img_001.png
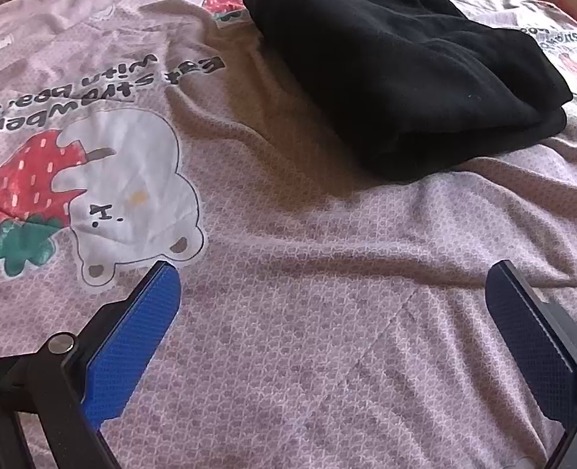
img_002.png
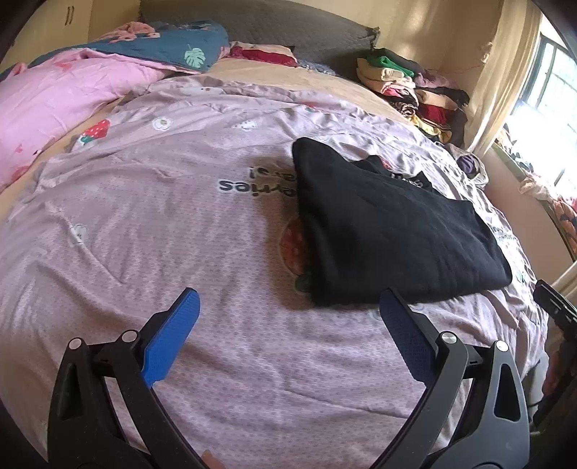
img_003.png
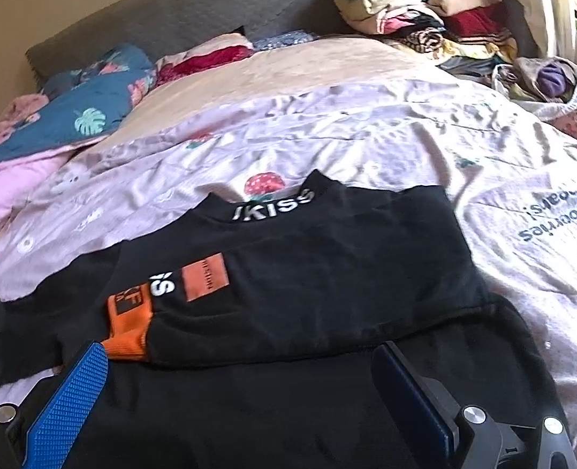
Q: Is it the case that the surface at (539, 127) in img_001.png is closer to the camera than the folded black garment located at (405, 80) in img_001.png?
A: No.
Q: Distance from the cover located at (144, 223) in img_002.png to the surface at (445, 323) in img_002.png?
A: Best guess: 12.9 inches.
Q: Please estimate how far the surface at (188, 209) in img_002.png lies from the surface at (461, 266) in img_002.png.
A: 12.9 inches or so.
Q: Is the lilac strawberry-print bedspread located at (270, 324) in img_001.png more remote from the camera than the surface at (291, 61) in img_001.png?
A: No.
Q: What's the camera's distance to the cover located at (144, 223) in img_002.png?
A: 7.1 inches.
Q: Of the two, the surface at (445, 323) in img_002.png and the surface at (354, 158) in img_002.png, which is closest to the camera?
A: The closer one is the surface at (445, 323) in img_002.png.
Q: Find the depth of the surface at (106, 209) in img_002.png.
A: 6.8 inches or so.
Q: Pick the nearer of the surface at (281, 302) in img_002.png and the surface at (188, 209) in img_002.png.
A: The surface at (281, 302) in img_002.png.
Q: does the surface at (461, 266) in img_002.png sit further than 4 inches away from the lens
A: Yes.
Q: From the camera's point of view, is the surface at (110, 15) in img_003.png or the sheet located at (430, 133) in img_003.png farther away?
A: The surface at (110, 15) in img_003.png is the farther one.
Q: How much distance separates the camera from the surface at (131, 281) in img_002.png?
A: Approximately 5.6 inches.
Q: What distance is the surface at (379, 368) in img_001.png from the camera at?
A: Roughly 6.0 inches from the viewpoint.
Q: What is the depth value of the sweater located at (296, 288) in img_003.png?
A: Looks like 10.6 inches.
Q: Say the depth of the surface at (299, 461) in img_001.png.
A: 5.1 inches from the camera.
